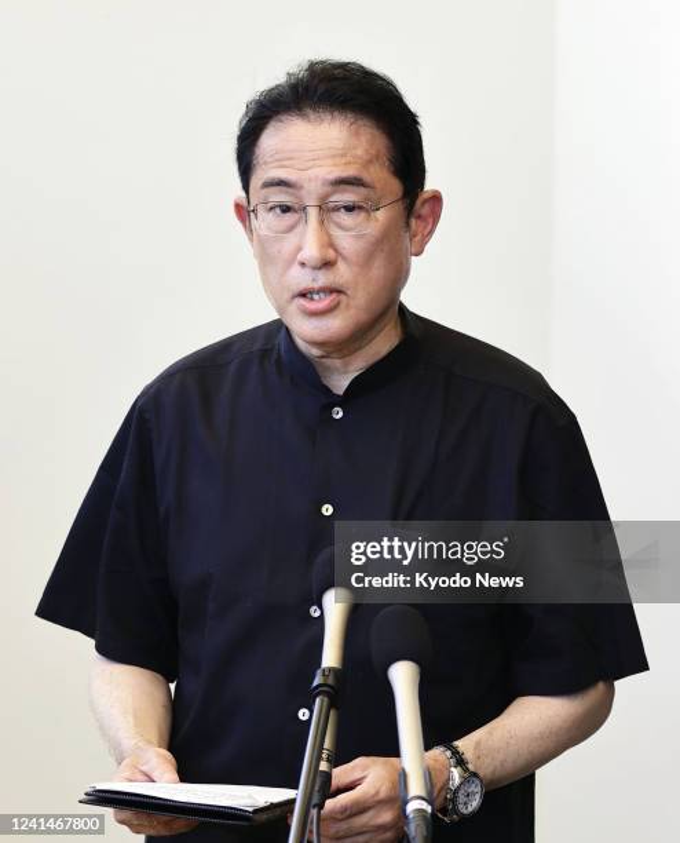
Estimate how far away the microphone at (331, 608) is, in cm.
322.0
